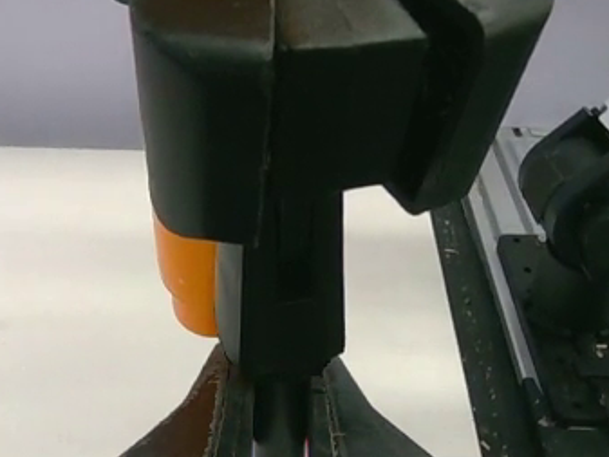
Q: Estimate how far from the lens the spot at (539, 111) is. A rough figure will do.
A: 77 cm
Q: How much distance separates the camera from the spot at (389, 64)? A rough figure will do.
A: 7 cm
Q: In this picture, how far from the camera is the spot at (584, 4)? A rough figure will do.
A: 71 cm
Q: Any idea how far the spot at (584, 4) is from the spot at (553, 250)? A rough figure will do.
A: 36 cm
Q: Tell me the distance from the camera to the spot at (553, 250). A rough figure will do.
A: 46 cm
